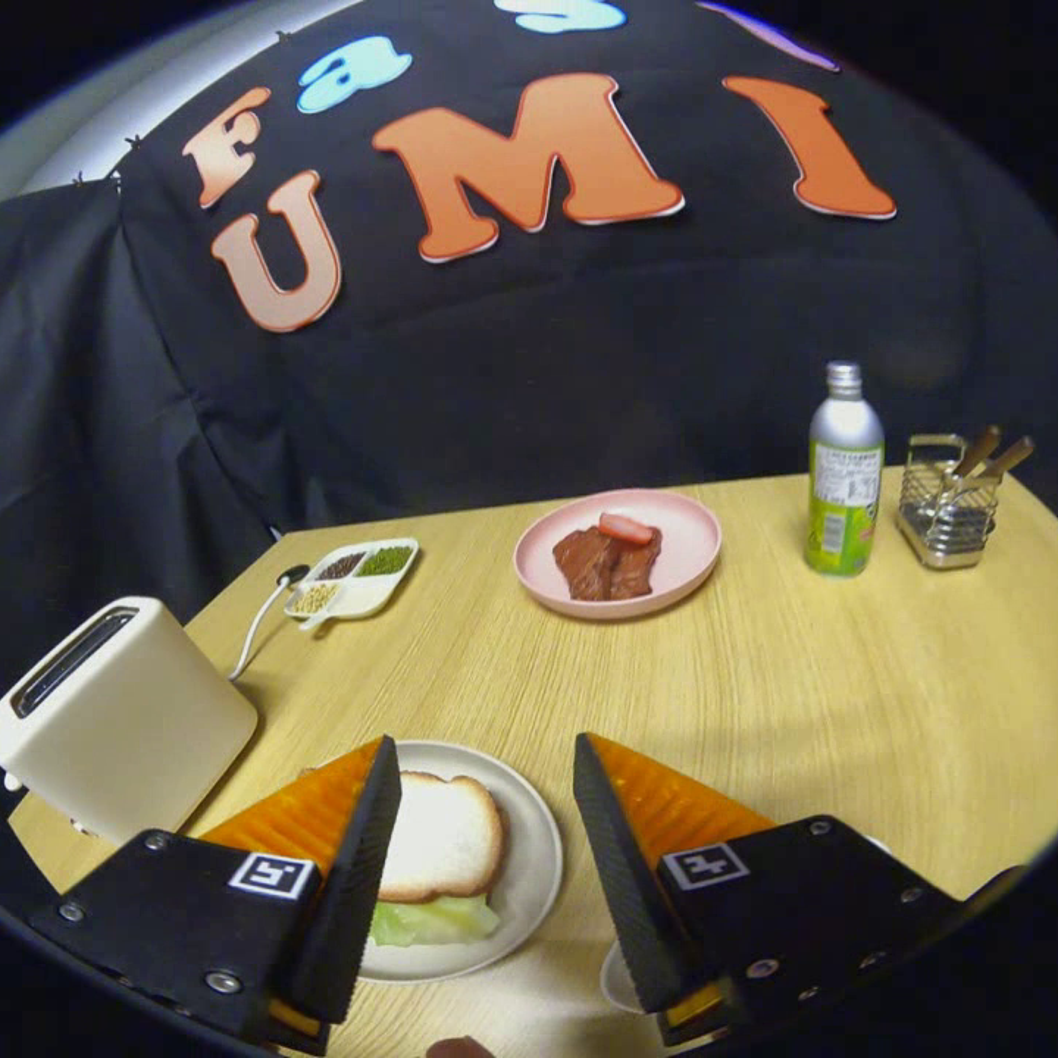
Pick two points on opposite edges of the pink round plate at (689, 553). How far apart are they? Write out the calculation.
Real span: about 20.3 cm
Edge pixels: (515, 568), (721, 540)
Span in the image = sqrt((721 - 515)^2 + (568 - 540)^2) = 208 px
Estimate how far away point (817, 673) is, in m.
0.26
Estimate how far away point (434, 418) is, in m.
0.73
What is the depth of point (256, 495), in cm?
99.7
